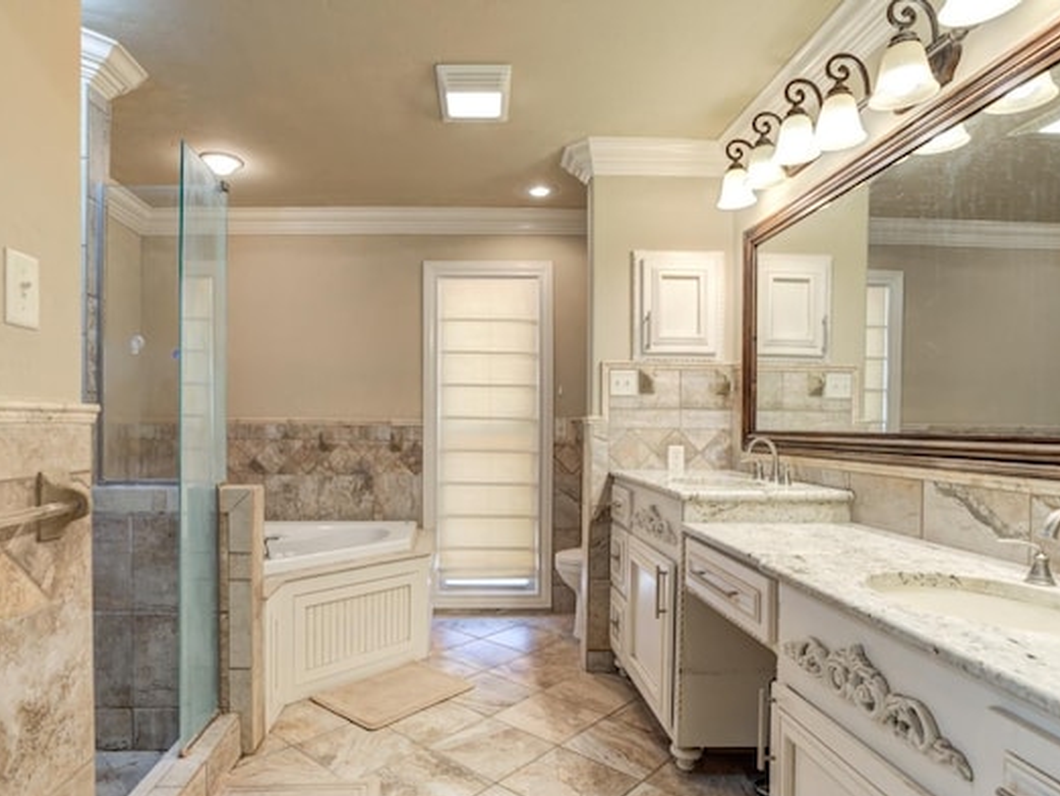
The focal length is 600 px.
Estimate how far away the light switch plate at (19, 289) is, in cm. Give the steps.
Edges: (21, 252), (21, 328)
Physical size: about 12.4 cm
Apparent size = 328 - 252 = 76 px
Depth = focal length * physical size / apparent size = 600 * 12.4 / 76 = 97.9 cm
